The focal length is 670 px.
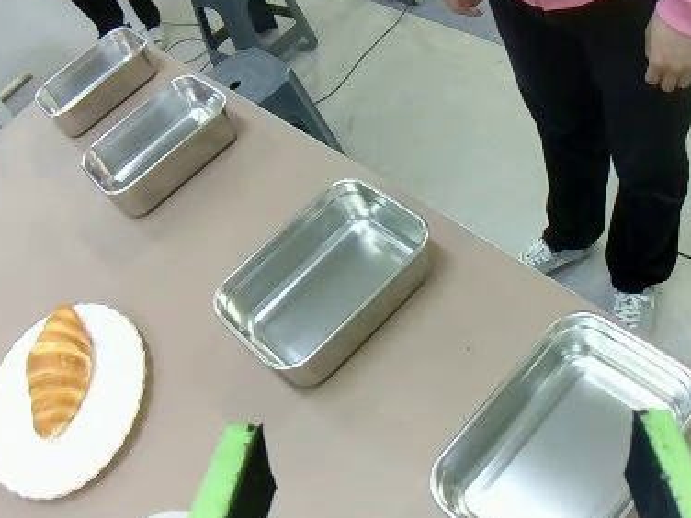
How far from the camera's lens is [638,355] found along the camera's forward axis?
1.459ft

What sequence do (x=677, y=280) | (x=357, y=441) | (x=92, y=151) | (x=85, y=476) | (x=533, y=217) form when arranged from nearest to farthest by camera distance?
(x=357, y=441), (x=85, y=476), (x=92, y=151), (x=677, y=280), (x=533, y=217)

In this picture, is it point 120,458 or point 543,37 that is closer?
point 120,458

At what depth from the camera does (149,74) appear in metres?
0.951

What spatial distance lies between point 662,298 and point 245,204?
1.131 m

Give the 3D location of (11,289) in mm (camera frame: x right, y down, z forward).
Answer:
(-432, 39, 779)

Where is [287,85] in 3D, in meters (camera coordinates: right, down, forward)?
(-0.153, -0.443, 1.650)

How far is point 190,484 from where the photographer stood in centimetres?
55.1

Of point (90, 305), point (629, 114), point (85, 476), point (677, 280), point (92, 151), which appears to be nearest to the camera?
point (85, 476)

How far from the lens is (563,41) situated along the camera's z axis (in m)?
0.977

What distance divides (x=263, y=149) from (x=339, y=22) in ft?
6.551

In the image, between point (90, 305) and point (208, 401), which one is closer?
point (208, 401)

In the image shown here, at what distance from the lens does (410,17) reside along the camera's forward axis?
2470 mm

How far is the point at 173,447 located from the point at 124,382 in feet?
0.291

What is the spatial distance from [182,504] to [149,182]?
379mm

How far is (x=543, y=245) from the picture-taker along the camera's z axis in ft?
5.143

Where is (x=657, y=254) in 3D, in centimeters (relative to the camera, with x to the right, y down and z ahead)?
(66.1, -0.9, 129.7)

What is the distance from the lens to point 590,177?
1.341 metres

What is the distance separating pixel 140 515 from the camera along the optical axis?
544mm

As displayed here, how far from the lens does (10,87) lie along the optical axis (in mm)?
3130

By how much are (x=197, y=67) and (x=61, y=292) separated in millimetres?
2176

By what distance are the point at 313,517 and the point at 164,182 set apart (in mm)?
440
